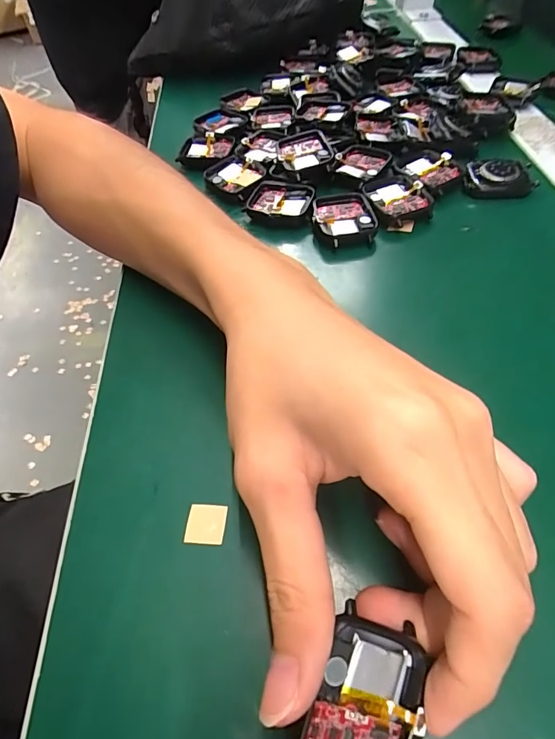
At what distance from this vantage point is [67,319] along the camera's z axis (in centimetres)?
128.9

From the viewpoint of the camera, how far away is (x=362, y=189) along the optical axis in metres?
0.284

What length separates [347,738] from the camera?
0.385 ft

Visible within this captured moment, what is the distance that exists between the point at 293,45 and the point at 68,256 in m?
1.294

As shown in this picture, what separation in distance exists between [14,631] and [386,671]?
240 mm

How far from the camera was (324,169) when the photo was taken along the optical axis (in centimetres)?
28.9

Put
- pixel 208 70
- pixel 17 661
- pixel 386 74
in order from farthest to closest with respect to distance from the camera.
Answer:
pixel 208 70 → pixel 386 74 → pixel 17 661

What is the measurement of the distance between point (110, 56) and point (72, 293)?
759 millimetres

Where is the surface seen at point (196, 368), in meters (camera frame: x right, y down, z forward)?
(-0.042, 0.000, 0.215)

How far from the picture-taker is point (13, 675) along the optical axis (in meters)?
0.255

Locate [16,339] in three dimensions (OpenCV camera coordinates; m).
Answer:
(-0.794, -0.091, 1.272)

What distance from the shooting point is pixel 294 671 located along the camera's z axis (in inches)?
4.39

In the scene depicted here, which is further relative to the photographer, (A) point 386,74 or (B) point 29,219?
(B) point 29,219

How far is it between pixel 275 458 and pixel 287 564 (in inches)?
1.21

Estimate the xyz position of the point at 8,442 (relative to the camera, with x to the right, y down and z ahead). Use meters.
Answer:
(-0.667, 0.182, 1.034)

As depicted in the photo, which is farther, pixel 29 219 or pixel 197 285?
pixel 29 219

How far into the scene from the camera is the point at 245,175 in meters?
0.306

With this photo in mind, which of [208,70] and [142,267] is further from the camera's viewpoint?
[208,70]

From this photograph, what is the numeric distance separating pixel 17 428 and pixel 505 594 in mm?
1205

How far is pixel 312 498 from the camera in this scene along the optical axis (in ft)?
0.427

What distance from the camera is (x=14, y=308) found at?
1.348m

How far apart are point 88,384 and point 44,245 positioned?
0.823 metres

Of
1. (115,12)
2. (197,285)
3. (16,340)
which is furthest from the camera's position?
(16,340)
